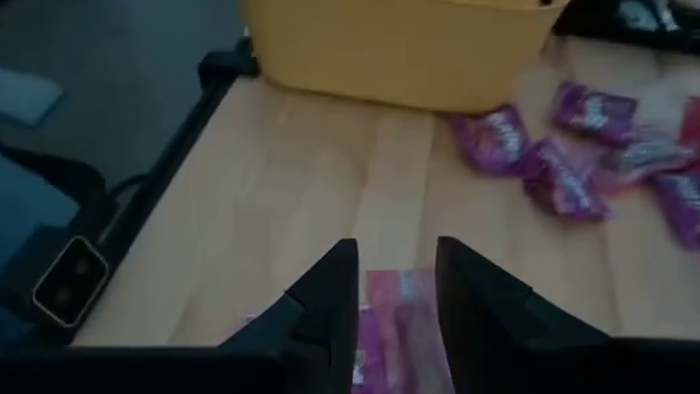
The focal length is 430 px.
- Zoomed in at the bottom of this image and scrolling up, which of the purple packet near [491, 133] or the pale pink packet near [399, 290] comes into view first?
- the pale pink packet
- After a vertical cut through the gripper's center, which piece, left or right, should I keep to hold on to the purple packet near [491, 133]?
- right
